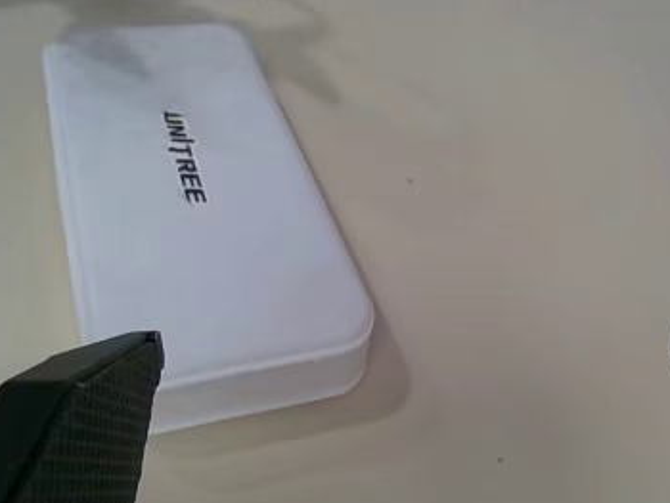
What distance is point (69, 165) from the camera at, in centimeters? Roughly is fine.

Looks like 25 centimeters.

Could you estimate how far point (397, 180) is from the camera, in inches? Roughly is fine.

Close to 12 inches.

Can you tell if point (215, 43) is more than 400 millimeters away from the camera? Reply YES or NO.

NO

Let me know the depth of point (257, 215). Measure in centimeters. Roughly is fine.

Around 24 centimeters.

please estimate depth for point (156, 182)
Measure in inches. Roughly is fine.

The depth is 10 inches.

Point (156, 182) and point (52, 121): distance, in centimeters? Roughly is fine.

About 5 centimeters apart.

